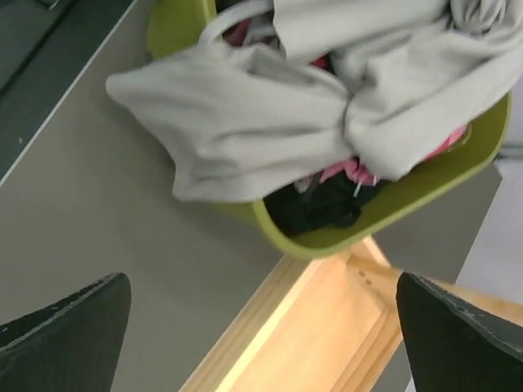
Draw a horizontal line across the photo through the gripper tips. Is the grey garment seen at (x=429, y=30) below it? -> no
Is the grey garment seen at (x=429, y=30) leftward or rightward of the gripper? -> right
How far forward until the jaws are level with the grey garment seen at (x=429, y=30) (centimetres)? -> 22.0
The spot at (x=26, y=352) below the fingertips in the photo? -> yes
